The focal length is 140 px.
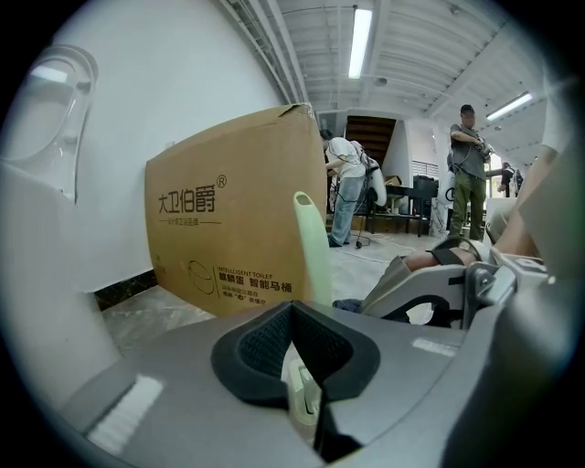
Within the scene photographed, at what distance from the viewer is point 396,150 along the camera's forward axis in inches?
105.84

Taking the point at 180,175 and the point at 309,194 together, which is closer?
the point at 309,194

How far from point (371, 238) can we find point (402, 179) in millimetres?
2082

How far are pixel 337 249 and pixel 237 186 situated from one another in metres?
1.227

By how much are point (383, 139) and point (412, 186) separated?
5.112 ft

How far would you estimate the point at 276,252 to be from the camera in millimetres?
332

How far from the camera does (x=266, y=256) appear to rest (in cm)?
33.9

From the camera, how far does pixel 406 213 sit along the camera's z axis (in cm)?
236.9

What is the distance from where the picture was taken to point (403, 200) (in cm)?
228.8

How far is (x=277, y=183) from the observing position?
0.301 meters

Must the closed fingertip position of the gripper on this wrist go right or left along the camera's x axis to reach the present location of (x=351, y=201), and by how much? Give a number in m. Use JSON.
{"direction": "right", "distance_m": 0.640}

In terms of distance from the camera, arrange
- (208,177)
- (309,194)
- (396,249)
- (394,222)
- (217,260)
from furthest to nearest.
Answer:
(394,222), (396,249), (217,260), (208,177), (309,194)

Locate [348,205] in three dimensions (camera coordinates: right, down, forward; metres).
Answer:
(0.609, -0.303, 1.426)

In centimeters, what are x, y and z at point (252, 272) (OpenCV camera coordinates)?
(-10.8, 10.8, 35.6)

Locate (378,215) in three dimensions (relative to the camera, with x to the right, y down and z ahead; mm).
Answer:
(1593, -328, 2303)

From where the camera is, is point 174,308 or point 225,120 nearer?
point 174,308

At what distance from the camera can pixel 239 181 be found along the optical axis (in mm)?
318

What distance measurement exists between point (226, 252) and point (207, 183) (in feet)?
0.665

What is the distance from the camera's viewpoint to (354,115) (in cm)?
242.4

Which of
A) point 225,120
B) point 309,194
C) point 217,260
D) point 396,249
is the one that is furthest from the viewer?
point 396,249

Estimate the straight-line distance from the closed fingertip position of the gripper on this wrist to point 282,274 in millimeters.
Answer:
238

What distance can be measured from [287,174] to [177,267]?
54.3cm

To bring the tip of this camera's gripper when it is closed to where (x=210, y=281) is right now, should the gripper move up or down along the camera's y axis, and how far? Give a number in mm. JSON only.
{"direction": "down", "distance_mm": 106}

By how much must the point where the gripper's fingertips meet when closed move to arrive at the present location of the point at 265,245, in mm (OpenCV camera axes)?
(-75, -23, 223)

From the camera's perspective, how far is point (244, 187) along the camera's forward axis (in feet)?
1.042

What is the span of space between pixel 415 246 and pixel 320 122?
3370 mm
